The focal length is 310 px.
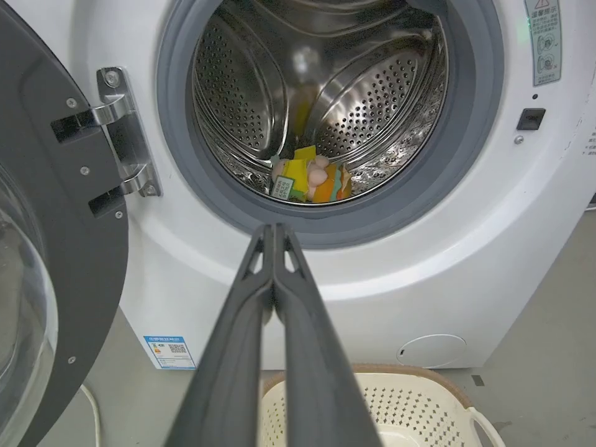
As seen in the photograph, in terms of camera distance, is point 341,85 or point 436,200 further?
point 341,85

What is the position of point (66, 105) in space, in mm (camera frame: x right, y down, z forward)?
(-188, -95, 227)

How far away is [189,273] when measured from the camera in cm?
40.7

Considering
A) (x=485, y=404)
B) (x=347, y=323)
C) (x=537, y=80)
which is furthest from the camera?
(x=485, y=404)

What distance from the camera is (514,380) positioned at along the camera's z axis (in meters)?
0.580

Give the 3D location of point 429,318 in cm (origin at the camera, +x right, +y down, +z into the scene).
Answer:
(19.6, 14.4, 47.0)

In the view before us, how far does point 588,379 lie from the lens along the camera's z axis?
0.574 meters

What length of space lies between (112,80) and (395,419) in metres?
0.605

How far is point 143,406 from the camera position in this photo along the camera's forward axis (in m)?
0.543

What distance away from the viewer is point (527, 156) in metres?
0.333

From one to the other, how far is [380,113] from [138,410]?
71.4 centimetres

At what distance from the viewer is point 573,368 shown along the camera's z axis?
1.945ft

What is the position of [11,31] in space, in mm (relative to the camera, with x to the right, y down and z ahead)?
(-196, -132, 183)

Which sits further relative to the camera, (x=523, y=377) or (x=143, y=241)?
(x=523, y=377)

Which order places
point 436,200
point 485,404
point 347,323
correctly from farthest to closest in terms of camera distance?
point 485,404 > point 347,323 > point 436,200

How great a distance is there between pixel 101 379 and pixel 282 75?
2.272 ft

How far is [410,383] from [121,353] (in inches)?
22.10

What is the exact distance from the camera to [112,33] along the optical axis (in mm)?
253

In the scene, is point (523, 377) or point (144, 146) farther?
point (523, 377)

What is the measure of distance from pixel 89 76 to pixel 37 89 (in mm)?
75

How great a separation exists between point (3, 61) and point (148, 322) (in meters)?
0.399

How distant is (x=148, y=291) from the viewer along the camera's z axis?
0.429 metres

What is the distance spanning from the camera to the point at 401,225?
385mm
